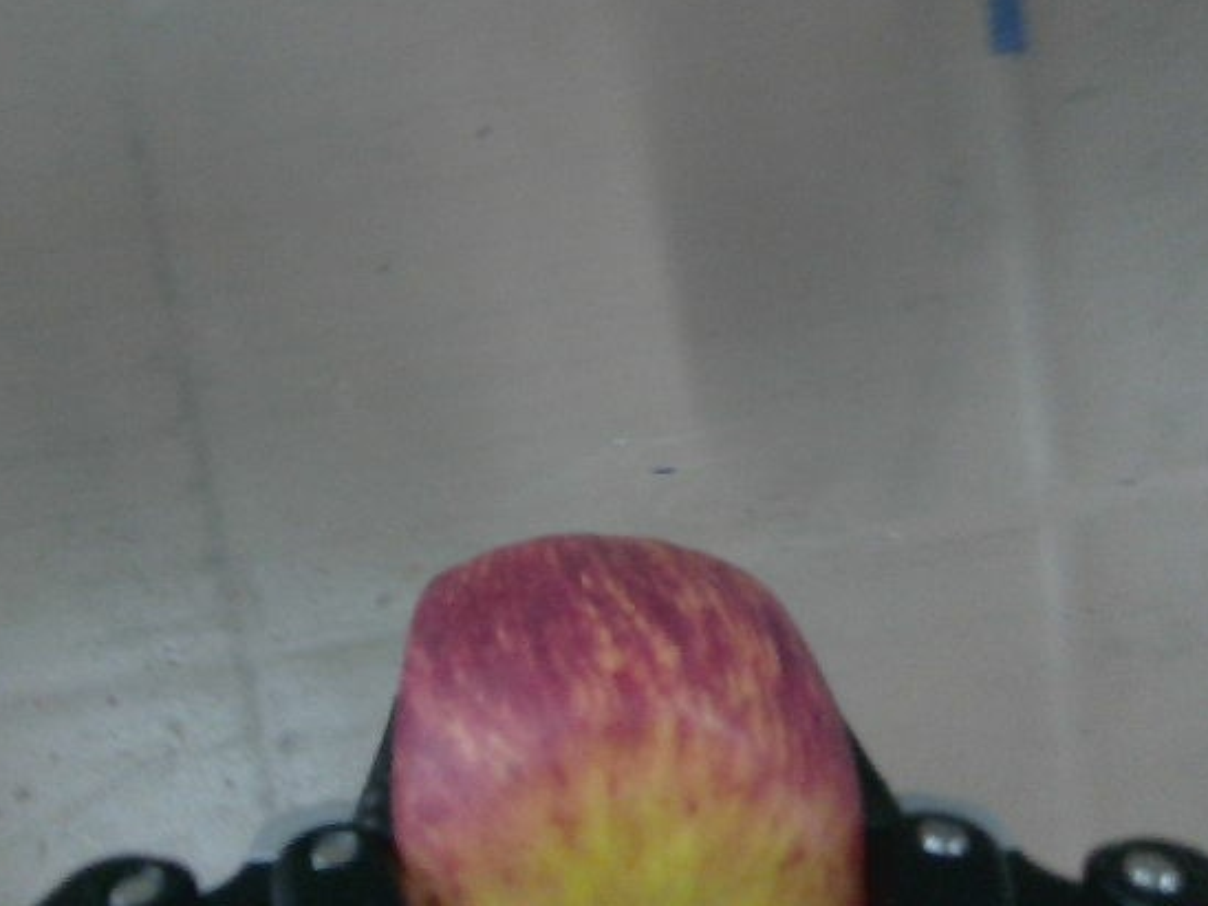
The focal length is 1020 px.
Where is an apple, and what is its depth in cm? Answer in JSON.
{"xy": [620, 735], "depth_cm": 11.9}
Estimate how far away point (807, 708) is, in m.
0.127
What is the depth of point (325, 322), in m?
0.296
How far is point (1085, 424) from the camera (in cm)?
30.2
